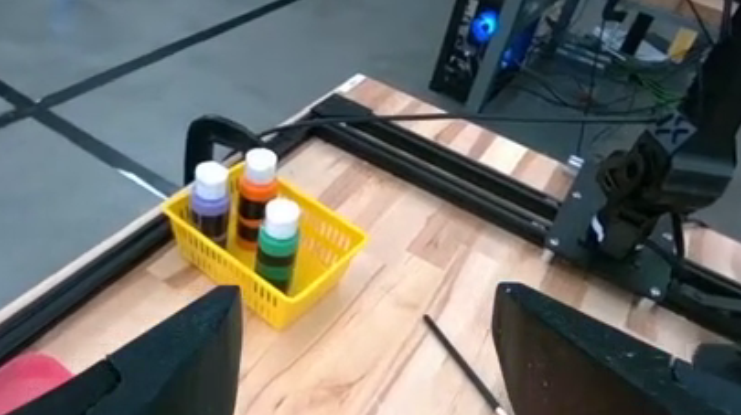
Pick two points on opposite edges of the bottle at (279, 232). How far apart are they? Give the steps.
Physical size ≈ 7.3 cm
Endpoints: (270, 283), (286, 200)
Size in the image = √((286 - 270)² + (283 - 200)²) = 85 px
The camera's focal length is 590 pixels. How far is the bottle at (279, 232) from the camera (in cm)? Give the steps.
Distance = focal length · physical size / size in the image = 590 · 7.3 / 85 = 50.7 cm
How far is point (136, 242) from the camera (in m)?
0.54
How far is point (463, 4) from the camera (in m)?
2.45
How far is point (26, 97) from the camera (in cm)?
219.8
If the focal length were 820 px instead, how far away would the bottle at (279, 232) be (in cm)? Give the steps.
Distance = focal length · physical size / size in the image = 820 · 7.3 / 85 = 70.4 cm
